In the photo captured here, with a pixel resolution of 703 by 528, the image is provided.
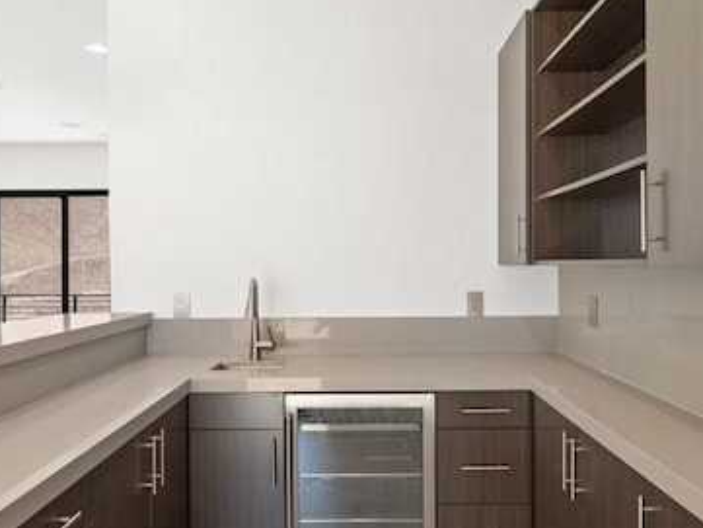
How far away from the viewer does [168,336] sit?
3339mm

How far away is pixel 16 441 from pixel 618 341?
1888mm

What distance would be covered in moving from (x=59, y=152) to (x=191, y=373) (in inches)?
239

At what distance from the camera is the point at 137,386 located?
2515mm

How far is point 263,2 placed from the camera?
11.1 feet

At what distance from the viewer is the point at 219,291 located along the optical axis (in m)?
3.35

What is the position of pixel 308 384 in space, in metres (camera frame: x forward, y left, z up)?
(2.69, 0.15, -0.43)

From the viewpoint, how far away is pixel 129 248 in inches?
133

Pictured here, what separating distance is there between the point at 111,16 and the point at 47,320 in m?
1.39

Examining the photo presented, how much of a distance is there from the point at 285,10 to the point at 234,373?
1626mm

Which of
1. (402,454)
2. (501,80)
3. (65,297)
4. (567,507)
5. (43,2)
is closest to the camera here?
(567,507)

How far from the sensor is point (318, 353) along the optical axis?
331 centimetres

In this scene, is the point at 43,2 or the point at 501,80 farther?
the point at 43,2

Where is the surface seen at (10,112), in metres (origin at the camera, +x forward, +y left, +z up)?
(6.63, 2.94, 1.31)

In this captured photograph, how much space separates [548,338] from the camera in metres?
3.32

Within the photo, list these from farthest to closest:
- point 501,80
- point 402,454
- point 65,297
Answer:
point 65,297 > point 501,80 > point 402,454

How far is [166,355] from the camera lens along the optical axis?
10.9 ft

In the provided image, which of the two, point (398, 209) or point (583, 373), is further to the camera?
point (398, 209)

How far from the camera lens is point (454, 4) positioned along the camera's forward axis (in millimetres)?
3380

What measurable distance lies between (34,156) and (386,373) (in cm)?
649

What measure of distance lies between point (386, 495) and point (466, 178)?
1.43 metres

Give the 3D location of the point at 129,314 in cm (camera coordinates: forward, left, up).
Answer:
(321, 93, -21)
